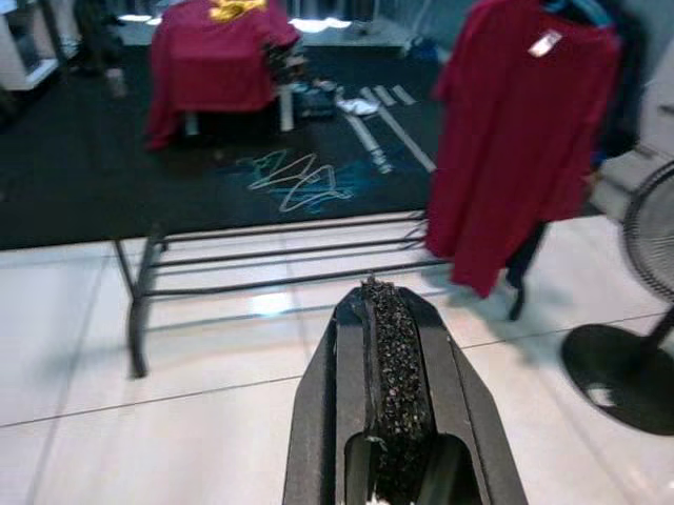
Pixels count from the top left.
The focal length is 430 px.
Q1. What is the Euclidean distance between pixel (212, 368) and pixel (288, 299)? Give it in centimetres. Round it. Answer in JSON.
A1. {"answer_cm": 28}

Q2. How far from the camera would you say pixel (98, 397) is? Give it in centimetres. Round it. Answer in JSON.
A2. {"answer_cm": 94}

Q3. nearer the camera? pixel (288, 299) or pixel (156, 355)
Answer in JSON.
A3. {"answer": "pixel (156, 355)"}

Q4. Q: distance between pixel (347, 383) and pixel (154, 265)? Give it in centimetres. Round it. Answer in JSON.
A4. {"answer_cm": 116}

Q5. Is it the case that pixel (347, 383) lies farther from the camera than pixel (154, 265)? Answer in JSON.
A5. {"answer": false}

